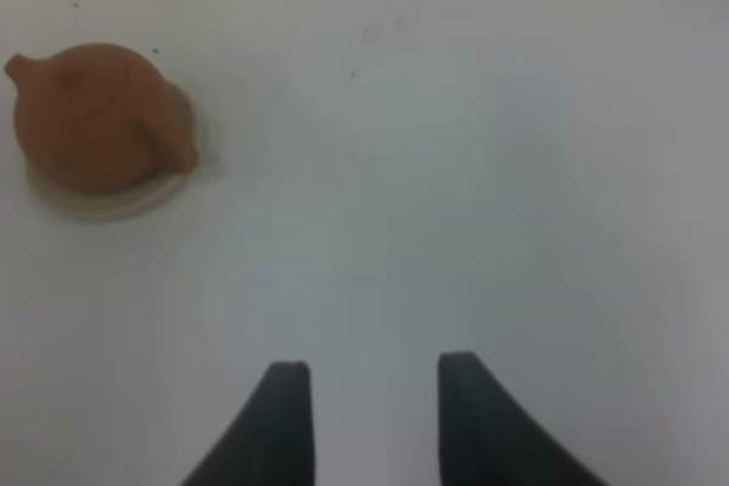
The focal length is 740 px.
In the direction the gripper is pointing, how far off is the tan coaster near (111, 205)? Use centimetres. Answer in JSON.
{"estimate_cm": 29.8}
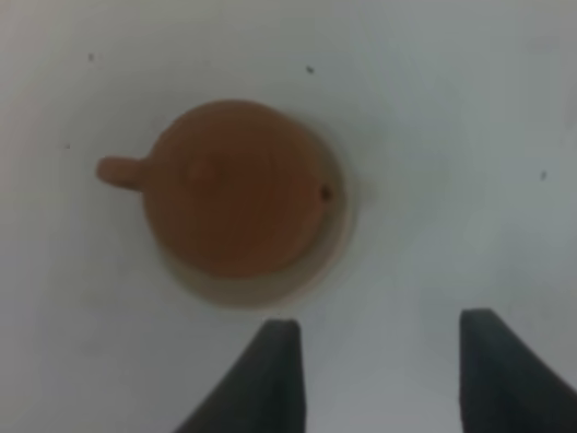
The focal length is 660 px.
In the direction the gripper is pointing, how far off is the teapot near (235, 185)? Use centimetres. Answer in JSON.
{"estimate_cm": 18.0}
